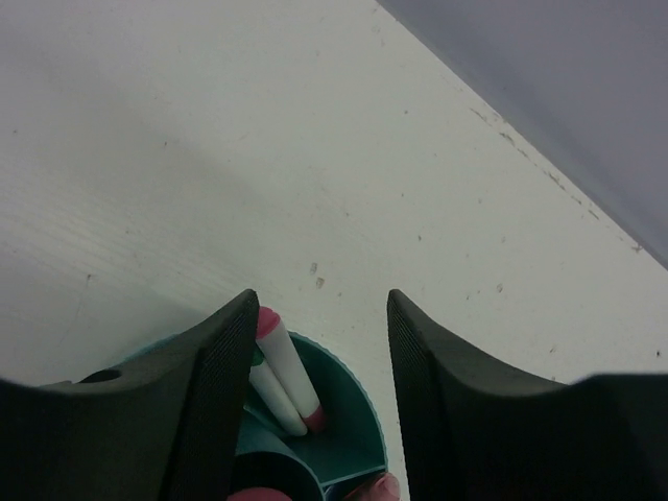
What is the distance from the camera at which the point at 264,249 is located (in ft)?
0.91

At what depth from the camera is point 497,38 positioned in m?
0.37

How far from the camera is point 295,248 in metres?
0.29

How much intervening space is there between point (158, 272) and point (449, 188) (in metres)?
0.25

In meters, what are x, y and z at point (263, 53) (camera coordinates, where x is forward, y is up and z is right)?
(0.296, 0.147, -0.056)

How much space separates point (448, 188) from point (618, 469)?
342 millimetres

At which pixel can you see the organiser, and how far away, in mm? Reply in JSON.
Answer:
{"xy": [367, 423], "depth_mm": 193}

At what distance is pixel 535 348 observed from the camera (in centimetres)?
38.2

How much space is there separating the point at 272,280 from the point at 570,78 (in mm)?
330

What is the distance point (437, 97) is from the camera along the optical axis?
14.52 inches

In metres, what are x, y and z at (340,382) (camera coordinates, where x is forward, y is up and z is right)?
(0.193, -0.061, 0.000)

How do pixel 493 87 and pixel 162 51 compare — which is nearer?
pixel 162 51

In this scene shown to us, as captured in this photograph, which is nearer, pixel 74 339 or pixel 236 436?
pixel 236 436

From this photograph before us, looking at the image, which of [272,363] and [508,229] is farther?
[508,229]

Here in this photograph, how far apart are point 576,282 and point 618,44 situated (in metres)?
0.22

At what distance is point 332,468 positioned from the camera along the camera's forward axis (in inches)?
7.39

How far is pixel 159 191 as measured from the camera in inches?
9.91

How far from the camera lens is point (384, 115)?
33.9 centimetres
